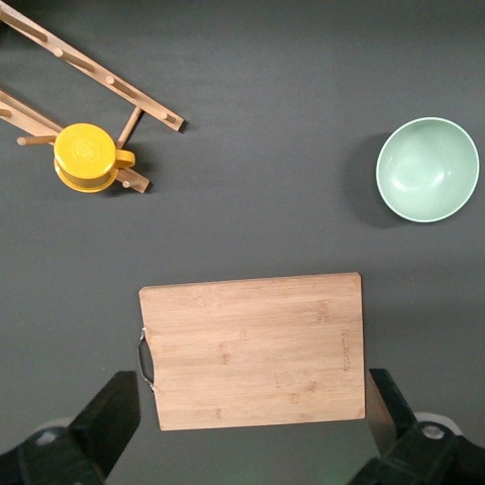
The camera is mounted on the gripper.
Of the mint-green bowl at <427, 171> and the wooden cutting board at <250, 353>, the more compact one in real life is the mint-green bowl.
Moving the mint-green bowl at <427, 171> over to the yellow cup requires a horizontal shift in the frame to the left.
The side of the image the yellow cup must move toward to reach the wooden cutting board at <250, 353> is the right.
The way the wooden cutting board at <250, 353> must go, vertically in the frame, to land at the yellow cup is up.
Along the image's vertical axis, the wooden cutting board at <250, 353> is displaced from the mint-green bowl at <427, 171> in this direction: down.
